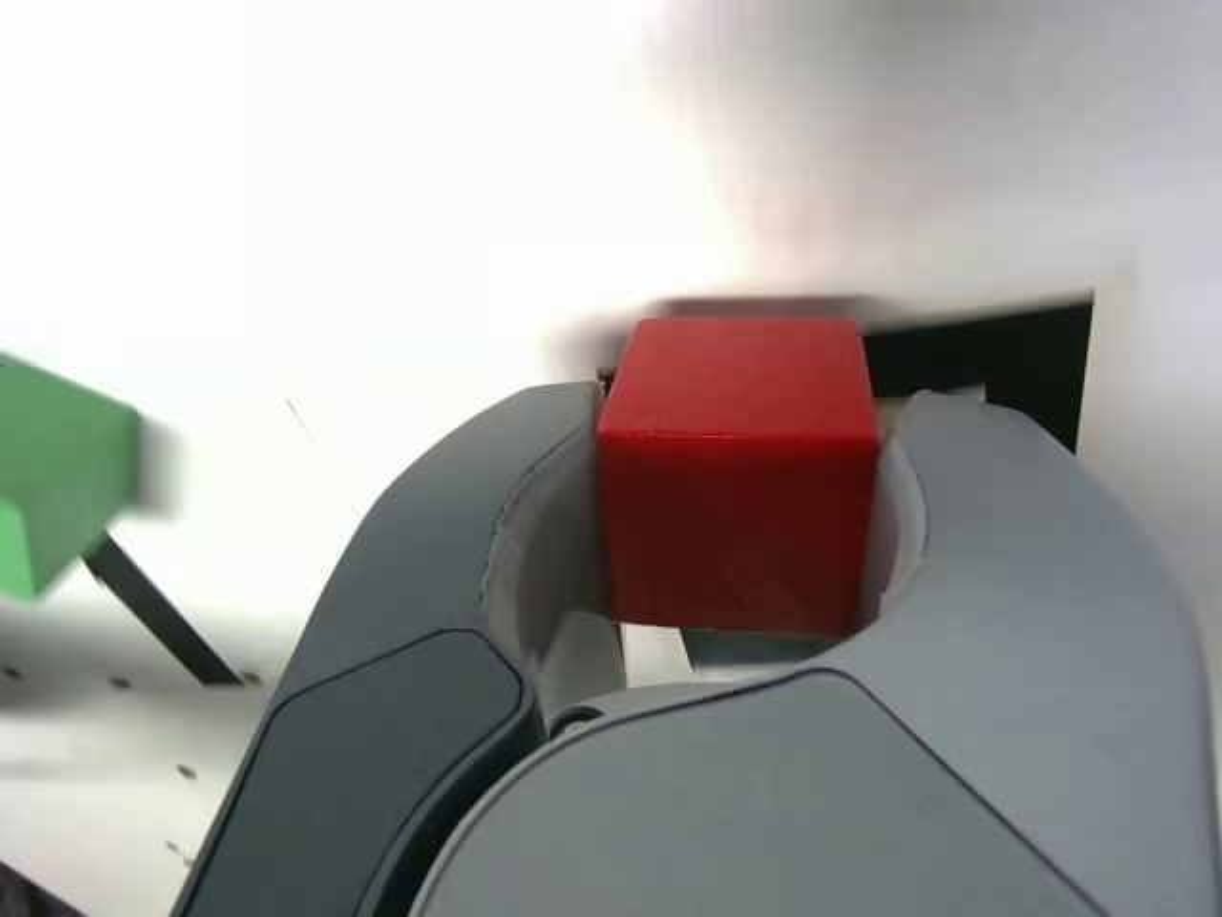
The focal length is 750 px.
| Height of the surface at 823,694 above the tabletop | 10 centimetres. |
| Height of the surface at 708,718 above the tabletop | 10 centimetres. |
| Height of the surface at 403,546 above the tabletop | 8 centimetres. |
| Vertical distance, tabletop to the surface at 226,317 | 0 centimetres. |
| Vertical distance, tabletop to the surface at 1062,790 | 11 centimetres. |
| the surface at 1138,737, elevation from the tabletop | 10 centimetres. |
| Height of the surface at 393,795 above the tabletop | 11 centimetres. |
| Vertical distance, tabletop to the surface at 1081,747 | 10 centimetres. |
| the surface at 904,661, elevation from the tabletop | 10 centimetres. |
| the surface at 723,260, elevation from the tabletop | 0 centimetres. |
